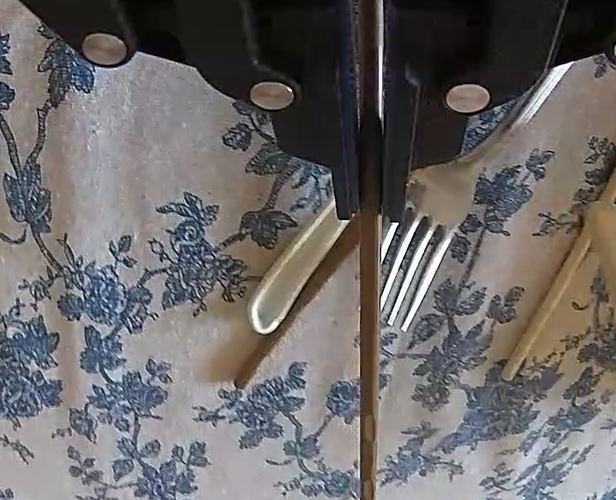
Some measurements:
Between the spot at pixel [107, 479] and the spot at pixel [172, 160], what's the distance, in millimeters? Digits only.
170

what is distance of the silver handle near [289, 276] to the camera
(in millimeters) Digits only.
189

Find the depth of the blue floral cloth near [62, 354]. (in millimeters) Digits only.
197

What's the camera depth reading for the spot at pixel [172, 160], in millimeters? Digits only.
163

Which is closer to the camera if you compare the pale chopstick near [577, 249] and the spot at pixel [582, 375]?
pale chopstick near [577, 249]

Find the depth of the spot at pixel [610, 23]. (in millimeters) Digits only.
63

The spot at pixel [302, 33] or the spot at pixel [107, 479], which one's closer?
spot at pixel [302, 33]

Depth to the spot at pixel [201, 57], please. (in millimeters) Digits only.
77

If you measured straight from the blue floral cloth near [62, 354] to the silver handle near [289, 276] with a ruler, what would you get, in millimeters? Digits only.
98

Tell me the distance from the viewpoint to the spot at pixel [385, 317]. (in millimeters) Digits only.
206

